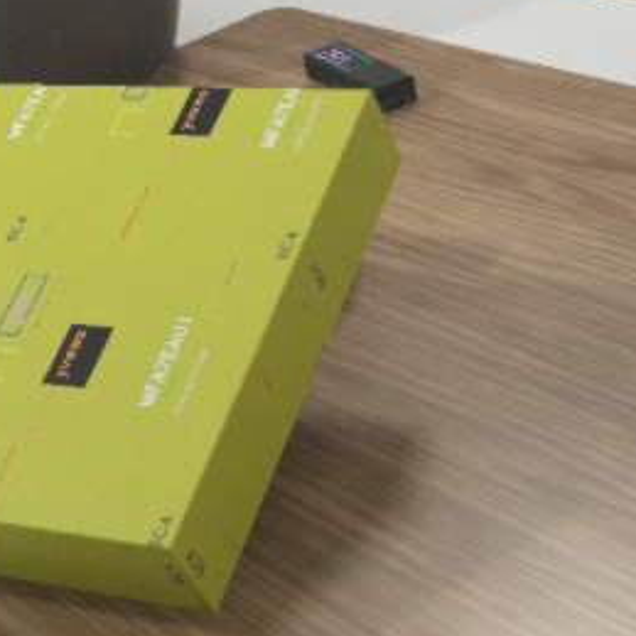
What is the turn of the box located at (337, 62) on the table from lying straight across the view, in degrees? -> 62
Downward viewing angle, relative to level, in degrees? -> 28
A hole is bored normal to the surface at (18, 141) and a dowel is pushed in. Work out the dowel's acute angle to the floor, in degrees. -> 68
